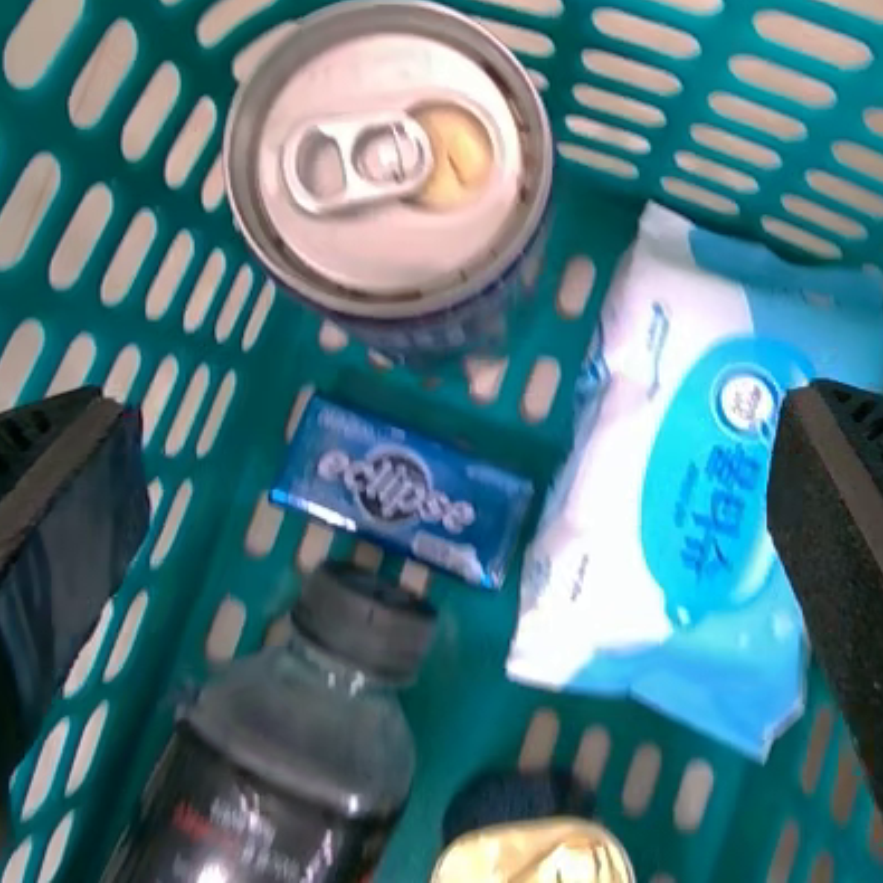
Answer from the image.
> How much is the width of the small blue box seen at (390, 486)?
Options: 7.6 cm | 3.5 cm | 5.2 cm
3.5 cm
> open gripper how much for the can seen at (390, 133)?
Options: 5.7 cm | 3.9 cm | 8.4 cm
5.7 cm
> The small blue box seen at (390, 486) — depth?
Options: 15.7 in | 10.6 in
10.6 in
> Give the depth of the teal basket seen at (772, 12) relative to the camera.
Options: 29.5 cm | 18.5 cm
18.5 cm
